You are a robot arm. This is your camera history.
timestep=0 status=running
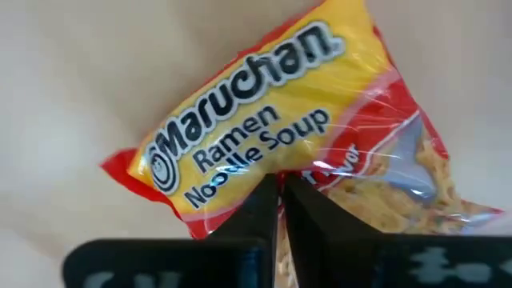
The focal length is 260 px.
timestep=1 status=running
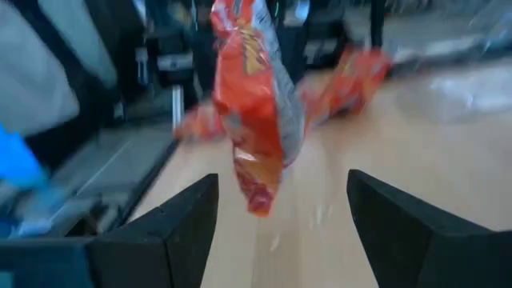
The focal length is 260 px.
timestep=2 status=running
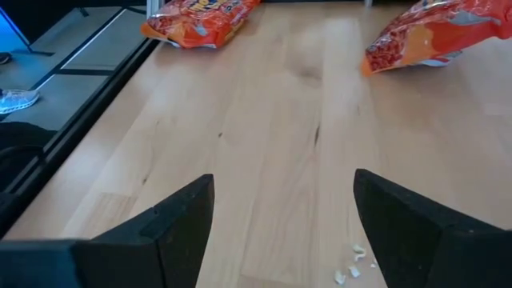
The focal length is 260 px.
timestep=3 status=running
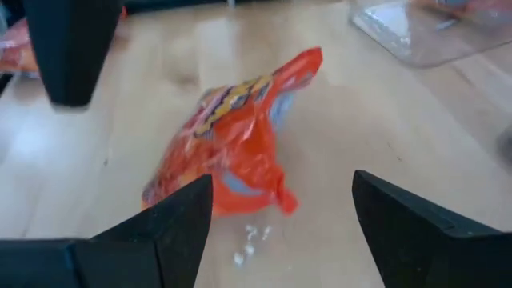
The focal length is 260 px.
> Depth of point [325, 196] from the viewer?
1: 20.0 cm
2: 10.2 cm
1
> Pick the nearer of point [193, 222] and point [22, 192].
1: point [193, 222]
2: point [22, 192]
1
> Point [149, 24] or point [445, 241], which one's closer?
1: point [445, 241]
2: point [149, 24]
1
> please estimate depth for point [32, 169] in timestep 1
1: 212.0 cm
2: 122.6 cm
1
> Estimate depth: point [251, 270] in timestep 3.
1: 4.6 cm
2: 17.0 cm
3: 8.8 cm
2
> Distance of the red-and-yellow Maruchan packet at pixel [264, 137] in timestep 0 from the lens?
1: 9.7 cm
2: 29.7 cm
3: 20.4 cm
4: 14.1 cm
1
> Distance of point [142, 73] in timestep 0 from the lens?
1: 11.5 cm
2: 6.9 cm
1
